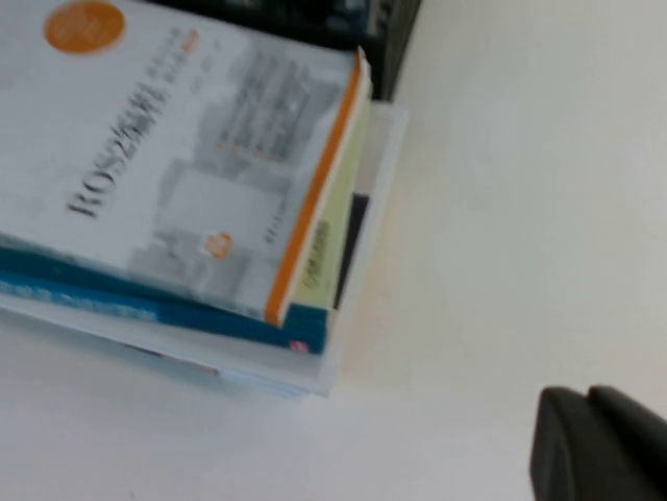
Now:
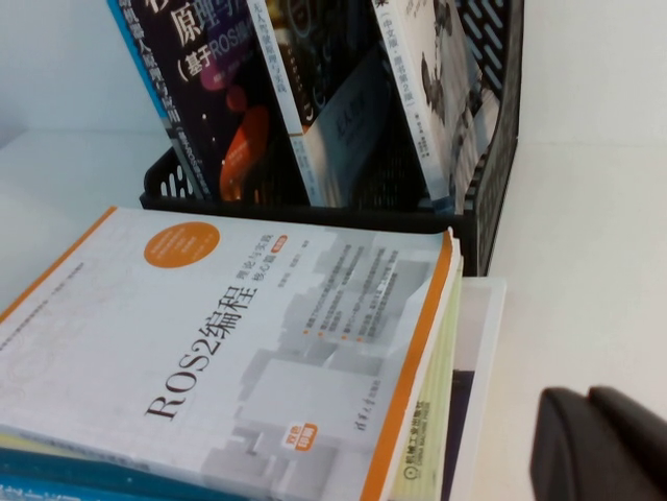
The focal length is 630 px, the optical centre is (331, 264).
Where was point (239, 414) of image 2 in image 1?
[158, 219]
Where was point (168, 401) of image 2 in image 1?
[87, 199]
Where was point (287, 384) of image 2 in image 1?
[202, 195]
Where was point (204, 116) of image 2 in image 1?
out of view
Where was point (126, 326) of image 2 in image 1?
[32, 115]
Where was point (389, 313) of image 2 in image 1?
[298, 135]
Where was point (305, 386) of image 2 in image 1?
[220, 199]
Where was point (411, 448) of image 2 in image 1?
[311, 261]
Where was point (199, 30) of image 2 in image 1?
out of view
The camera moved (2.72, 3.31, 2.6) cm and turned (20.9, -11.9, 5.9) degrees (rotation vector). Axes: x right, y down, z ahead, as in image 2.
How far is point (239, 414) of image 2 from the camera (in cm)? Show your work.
In image 1: (158, 219)
Lens distortion: small
Corrected for the turn = (158, 219) rotated by (-20.9, 11.9, -5.9) degrees = (298, 464)
Parallax in x = 298 - 239 = 59 px
Pixels from centre = 298 - 331 = -33 px
Depth = (focal length × move right - pixels from centre × move ahead) / parallax = (630 × 2.72 - (-33) × 2.6) / 59 = (1713.6 - (-85.8)) / 59 = 1799.4 / 59 = 30.5 cm
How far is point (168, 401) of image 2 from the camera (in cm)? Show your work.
In image 1: (87, 199)
Lens distortion: small
Corrected for the turn = (87, 199) rotated by (-20.9, 11.9, -5.9) degrees = (230, 449)
Parallax in x = 230 - 168 = 62 px
Pixels from centre = 230 - 331 = -101 px
Depth = (focal length × move right - pixels from centre × move ahead) / parallax = (630 × 2.72 - (-101) × 2.6) / 62 = (1713.6 - (-262.6)) / 62 = 1976.2 / 62 = 31.9 cm
